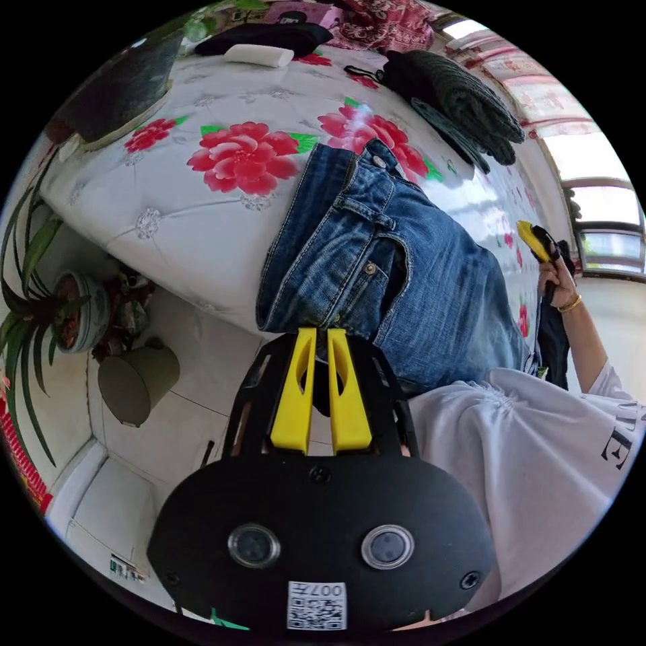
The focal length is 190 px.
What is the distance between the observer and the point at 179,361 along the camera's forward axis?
32.89 inches

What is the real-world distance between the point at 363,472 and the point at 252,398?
0.172ft

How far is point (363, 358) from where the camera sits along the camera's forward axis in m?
0.097

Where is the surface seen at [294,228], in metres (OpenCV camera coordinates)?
(-0.031, -0.099, 0.171)

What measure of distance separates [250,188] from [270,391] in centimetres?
20.4

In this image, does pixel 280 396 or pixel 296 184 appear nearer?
pixel 280 396

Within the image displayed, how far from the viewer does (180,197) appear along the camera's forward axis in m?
0.134

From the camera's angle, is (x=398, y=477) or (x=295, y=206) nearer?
(x=398, y=477)

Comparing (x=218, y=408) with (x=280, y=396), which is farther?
(x=218, y=408)

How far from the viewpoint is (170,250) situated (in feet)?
0.501

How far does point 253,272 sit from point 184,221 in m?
0.096

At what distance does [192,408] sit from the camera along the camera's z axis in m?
0.858

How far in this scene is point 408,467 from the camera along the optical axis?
0.152 ft

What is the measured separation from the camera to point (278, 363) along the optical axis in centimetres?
9.2

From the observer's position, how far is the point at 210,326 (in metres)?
0.899

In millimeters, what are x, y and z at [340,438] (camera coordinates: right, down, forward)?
(5, 40, 62)

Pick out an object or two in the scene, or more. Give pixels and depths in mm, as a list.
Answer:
- white tufted bed (200, 221): 149 mm

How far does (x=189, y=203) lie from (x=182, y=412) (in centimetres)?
114.7
